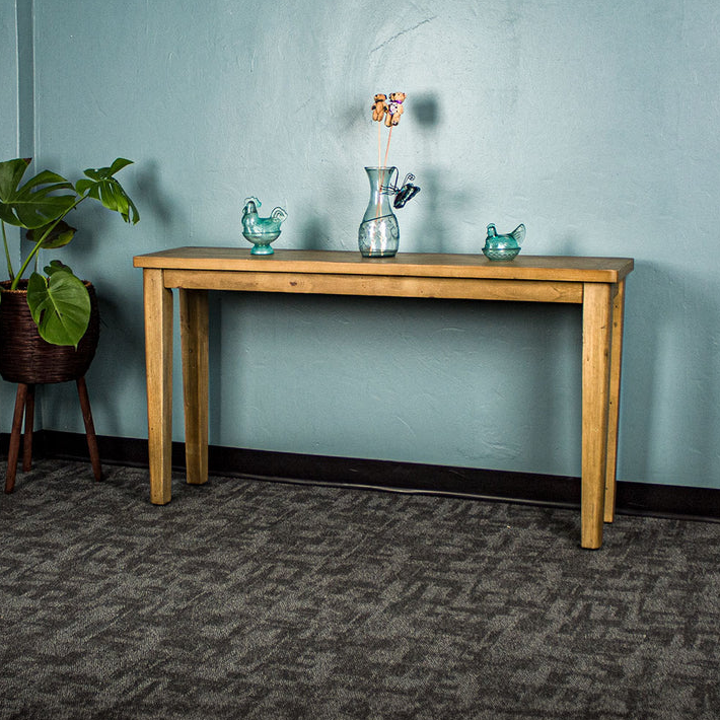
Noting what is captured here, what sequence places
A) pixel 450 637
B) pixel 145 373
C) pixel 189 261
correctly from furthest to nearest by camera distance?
pixel 145 373
pixel 189 261
pixel 450 637

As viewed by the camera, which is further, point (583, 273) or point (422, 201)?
point (422, 201)

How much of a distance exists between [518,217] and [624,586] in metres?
1.21

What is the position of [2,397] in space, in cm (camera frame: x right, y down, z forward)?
(-135, 14, 371)

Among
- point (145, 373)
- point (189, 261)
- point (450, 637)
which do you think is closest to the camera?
point (450, 637)

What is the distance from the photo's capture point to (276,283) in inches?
116

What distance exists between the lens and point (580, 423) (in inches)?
126

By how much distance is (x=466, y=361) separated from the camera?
3.26 m

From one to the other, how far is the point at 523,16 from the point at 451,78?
29 centimetres

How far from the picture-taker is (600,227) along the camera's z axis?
307cm

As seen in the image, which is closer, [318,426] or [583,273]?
[583,273]

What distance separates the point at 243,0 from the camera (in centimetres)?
331

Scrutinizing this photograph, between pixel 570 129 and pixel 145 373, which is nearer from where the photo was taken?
pixel 570 129

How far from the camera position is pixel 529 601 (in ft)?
8.08

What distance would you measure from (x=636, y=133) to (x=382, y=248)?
0.85 m

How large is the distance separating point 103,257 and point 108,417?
23.7 inches

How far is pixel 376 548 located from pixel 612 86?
156cm

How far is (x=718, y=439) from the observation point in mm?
3064

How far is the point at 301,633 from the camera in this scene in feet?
7.47

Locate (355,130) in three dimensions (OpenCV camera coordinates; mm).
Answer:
(-15, -762, 3260)

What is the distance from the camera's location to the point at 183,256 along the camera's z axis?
311 centimetres

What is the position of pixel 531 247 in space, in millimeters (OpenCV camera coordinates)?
(550, -358, 3141)

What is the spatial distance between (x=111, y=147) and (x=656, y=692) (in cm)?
258
